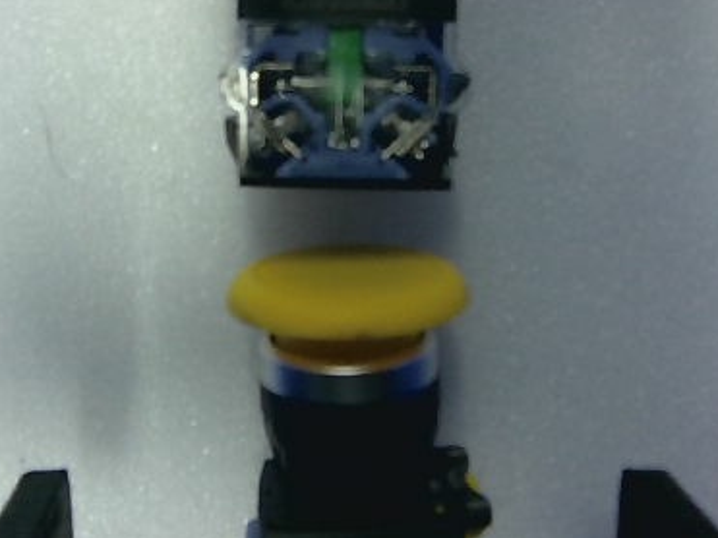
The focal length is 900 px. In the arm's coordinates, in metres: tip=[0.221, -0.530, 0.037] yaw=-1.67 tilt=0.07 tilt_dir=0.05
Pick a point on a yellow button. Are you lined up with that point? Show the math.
Yellow button: at (331, 293)
Spot straight below the gripper: (353, 488)
Gap right in the image ~ -0.004 m
Gap up in the image ~ 0.038 m
Image right, in the arm's axes = (cos(yaw), sin(yaw)) = (cos(-1.67), sin(-1.67)) = (-0.099, -0.995)
Image up, in the arm's axes = (-sin(yaw), cos(yaw)) = (0.995, -0.099)
Move = gap right * image right + gap up * image up = -0.004 * (-0.099, -0.995) + 0.038 * (0.995, -0.099) = (0.038, 0.000) m
New position = tip + move = (0.221, -0.530) + (0.038, 0.000) = (0.259, -0.530) m
Distance to move = sqrt(0.038**2 + 0.000**2) = 0.038 m
Lined up (within 0.02 m)? 0.038 >= 0.02, so no
